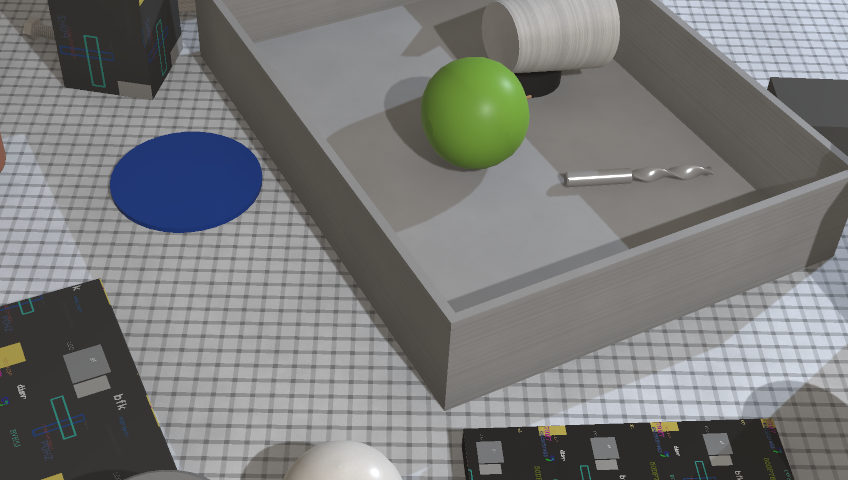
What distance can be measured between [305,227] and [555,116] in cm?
22.0

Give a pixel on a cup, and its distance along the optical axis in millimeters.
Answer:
(551, 34), 878 millimeters

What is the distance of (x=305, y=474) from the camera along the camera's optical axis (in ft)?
1.982

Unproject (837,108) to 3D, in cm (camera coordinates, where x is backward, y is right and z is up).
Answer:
(-85.4, 28.8, 9.2)

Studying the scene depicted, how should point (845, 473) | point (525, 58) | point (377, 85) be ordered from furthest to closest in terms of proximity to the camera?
point (377, 85), point (525, 58), point (845, 473)

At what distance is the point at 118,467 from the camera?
623 mm

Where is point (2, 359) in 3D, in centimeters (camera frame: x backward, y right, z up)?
(-67.2, -23.1, -6.6)

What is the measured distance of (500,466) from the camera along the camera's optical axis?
66.8 cm

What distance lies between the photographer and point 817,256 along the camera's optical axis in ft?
2.674

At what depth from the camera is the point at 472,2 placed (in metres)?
1.035

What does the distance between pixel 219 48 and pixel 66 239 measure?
0.195 m

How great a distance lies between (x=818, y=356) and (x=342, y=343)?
0.967ft

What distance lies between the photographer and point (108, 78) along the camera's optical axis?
3.005 ft

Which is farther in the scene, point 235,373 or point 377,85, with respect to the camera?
point 377,85

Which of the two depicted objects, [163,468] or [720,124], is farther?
[720,124]

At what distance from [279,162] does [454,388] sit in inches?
9.54

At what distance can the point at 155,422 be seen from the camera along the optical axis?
645 mm

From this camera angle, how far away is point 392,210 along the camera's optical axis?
0.838 m
